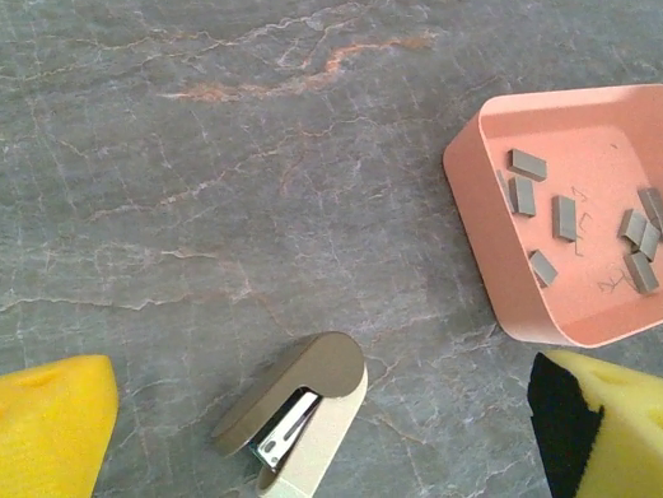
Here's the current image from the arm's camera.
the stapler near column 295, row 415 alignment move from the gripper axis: 0.009 metres to the left, then 0.090 metres down
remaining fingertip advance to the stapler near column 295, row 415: 0.068 metres
